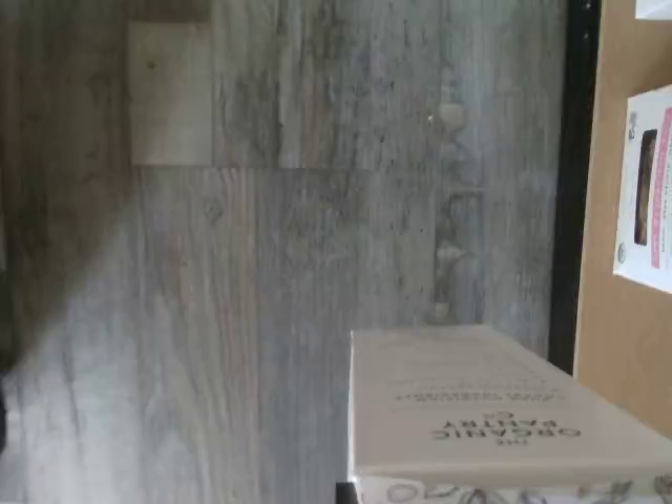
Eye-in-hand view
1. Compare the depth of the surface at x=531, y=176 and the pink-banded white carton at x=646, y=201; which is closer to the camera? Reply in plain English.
In the depth comparison of the surface at x=531, y=176 and the pink-banded white carton at x=646, y=201, the closer one is the pink-banded white carton at x=646, y=201.
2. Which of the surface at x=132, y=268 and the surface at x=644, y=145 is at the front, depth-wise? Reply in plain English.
Depth-wise, of the surface at x=132, y=268 and the surface at x=644, y=145, the nearer is the surface at x=644, y=145.
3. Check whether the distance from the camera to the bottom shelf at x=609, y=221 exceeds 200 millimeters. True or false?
true
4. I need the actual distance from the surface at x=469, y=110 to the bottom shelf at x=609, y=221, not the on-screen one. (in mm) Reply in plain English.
Measured point to point, the surface at x=469, y=110 and the bottom shelf at x=609, y=221 are 136 millimeters apart.
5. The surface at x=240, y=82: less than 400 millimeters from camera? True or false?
false
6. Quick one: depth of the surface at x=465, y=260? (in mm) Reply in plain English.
Looking through the camera, the surface at x=465, y=260 is about 510 millimeters away.
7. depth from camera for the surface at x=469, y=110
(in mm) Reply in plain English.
Seen from the camera, the surface at x=469, y=110 lies at a depth of 494 millimeters.
